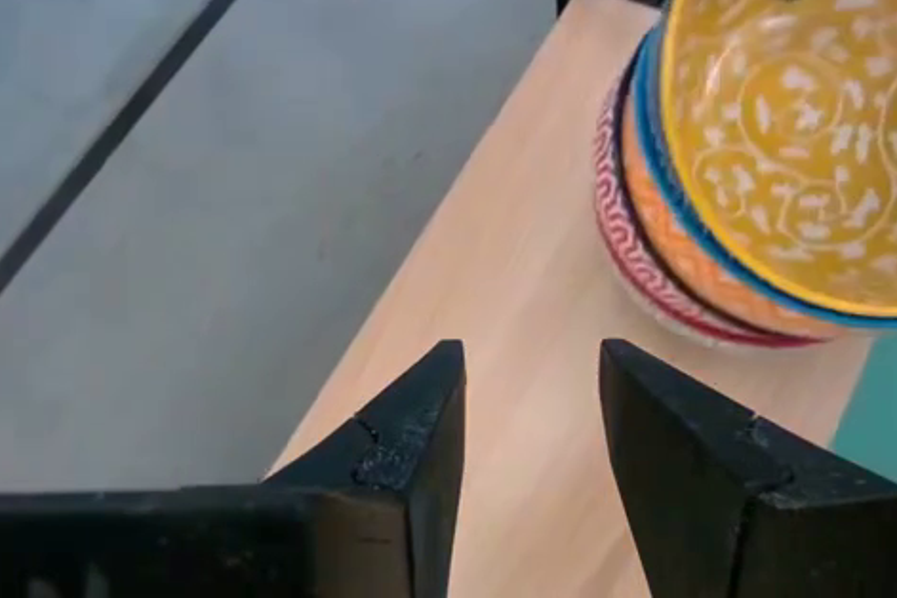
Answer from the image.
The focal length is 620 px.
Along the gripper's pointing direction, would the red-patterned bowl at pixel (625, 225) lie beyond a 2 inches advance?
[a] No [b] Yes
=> b
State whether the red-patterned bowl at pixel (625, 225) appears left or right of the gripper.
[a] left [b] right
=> b
